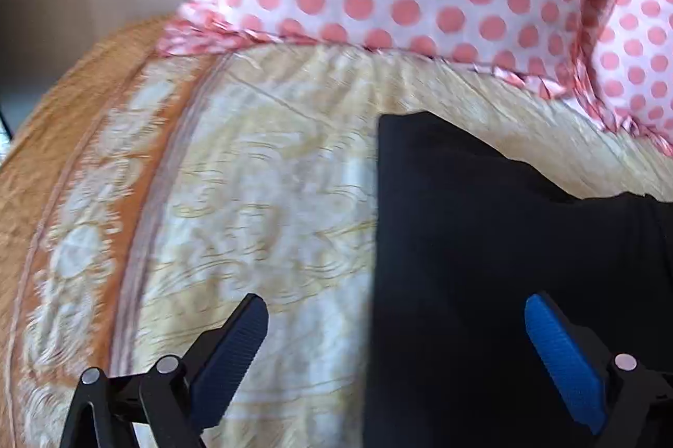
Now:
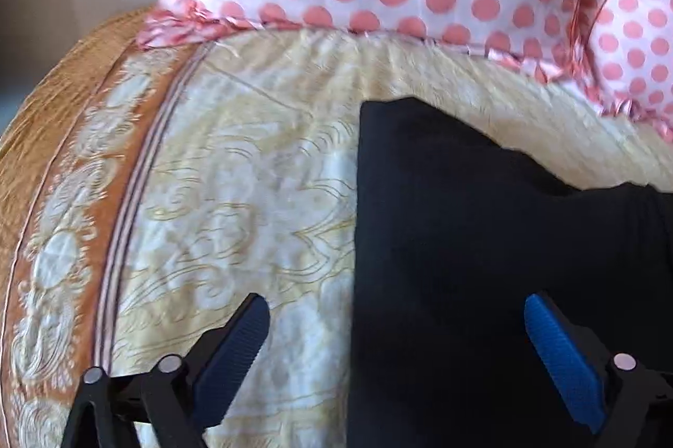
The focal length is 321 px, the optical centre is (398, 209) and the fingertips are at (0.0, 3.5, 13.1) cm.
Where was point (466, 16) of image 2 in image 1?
[474, 36]
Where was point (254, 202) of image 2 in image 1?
[278, 204]
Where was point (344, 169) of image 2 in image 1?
[361, 176]
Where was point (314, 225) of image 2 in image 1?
[334, 226]
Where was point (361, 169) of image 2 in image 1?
[379, 177]
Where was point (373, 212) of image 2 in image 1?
[390, 216]
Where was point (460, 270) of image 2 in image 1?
[469, 267]
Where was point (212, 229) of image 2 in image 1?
[237, 227]
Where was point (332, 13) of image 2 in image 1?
[348, 30]
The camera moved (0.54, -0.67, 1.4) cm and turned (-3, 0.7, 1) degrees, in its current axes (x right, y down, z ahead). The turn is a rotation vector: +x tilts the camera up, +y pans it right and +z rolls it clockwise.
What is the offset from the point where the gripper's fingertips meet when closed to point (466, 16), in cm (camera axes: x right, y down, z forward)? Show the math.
Same point in image 1: (474, 36)
Lens distortion: too large to triangulate
Depth by eye ≈ 25.9 cm
Right of the camera ≈ 6.4 cm
Down from the camera ≈ -18.3 cm
Offset = (right, down, depth) - fingertips = (6.4, -18.3, 25.9) - (0.0, 3.5, 13.1) = (6.4, -21.8, 12.8) cm
If I closed now, would that point be between the fingertips? no
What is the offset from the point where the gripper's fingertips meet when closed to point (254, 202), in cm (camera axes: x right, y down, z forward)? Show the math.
Same point in image 1: (278, 204)
Lens distortion: too large to triangulate
Depth by eye ≈ 15.2 cm
Right of the camera ≈ -7.3 cm
Down from the camera ≈ -0.4 cm
Offset = (right, down, depth) - fingertips = (-7.3, -0.4, 15.2) - (0.0, 3.5, 13.1) = (-7.3, -3.9, 2.1) cm
If I closed now, would that point be between the fingertips? no
